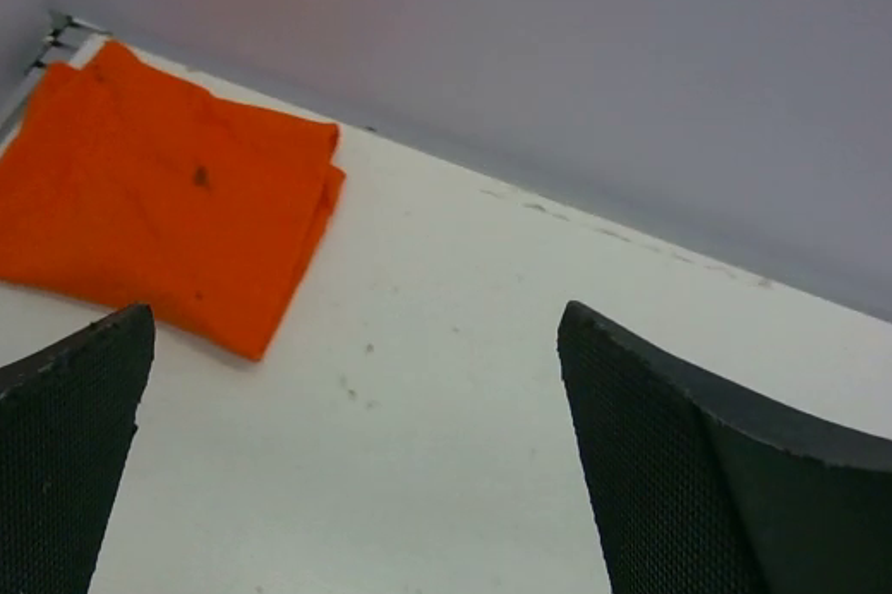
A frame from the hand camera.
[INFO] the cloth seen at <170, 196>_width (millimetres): 224
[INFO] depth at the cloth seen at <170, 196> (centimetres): 47.9
